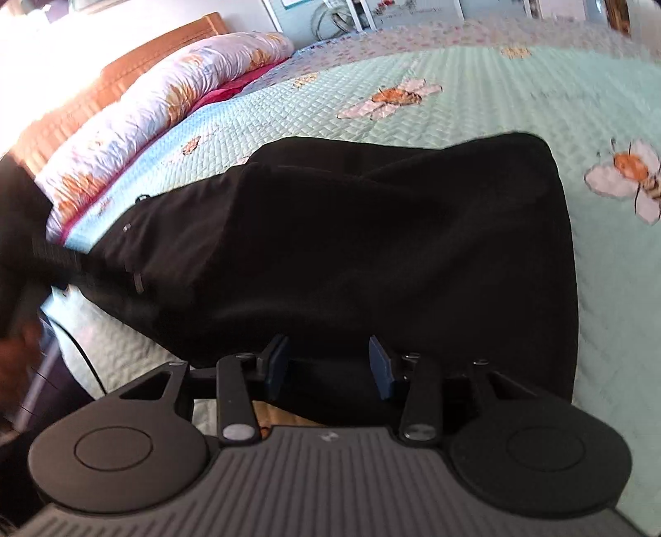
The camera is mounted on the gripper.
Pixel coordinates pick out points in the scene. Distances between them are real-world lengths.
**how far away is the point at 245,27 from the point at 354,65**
69.8 inches

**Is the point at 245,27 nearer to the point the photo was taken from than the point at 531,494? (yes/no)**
no

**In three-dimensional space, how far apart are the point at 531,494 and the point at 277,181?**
7.9 inches

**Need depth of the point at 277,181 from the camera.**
7.6 inches

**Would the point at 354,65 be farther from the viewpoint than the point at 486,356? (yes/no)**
yes

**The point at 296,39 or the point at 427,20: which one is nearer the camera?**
the point at 427,20

